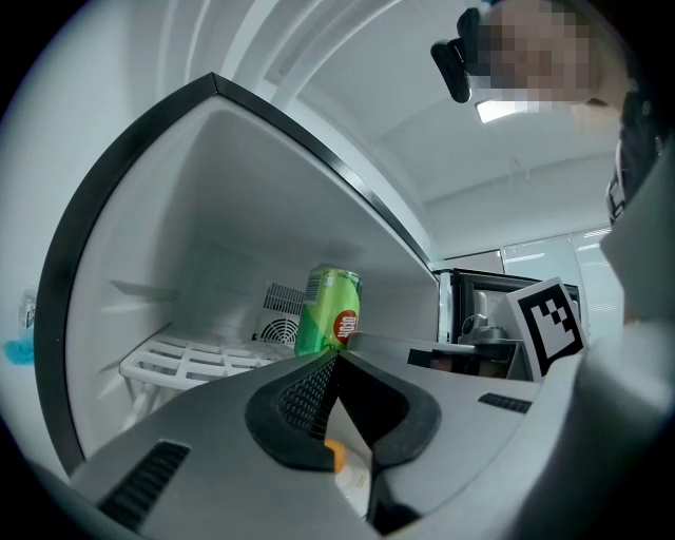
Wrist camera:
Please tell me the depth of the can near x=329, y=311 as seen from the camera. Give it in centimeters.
15.1

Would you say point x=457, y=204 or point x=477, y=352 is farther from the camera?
point x=457, y=204

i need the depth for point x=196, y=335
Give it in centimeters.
17.4

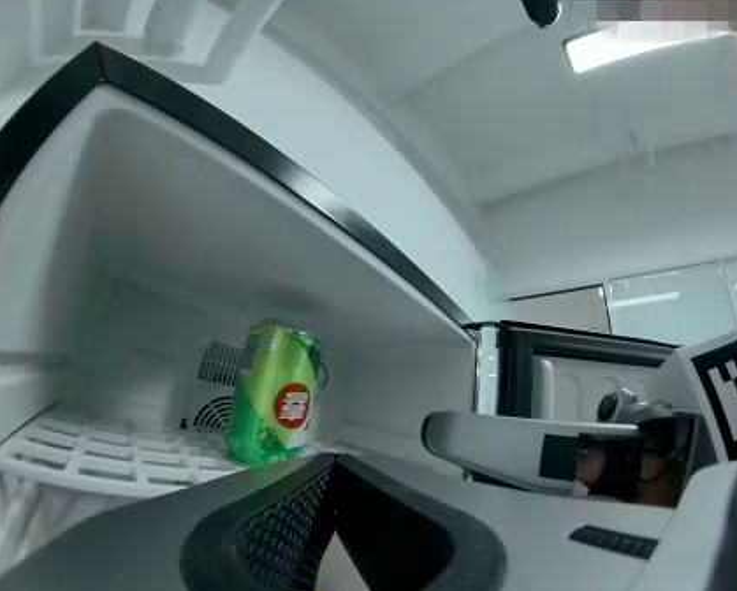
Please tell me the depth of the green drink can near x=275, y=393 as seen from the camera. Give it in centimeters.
17.4

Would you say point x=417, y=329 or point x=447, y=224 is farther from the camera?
point x=447, y=224

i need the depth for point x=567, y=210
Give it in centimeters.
215.6

